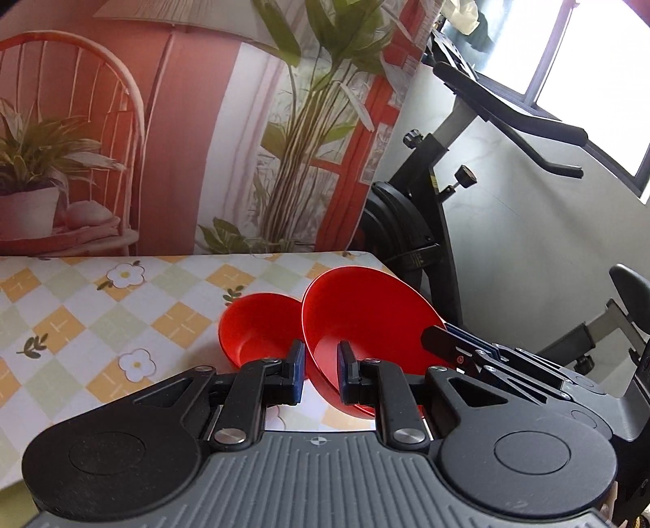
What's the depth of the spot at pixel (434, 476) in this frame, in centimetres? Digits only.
4.6
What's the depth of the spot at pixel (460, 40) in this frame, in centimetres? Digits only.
91.0
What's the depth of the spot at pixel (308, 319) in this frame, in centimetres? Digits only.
18.3
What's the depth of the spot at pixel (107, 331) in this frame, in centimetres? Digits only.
28.4
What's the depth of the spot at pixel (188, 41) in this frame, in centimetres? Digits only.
29.8
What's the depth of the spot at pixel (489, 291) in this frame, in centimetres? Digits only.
89.8
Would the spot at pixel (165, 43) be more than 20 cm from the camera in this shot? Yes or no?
yes
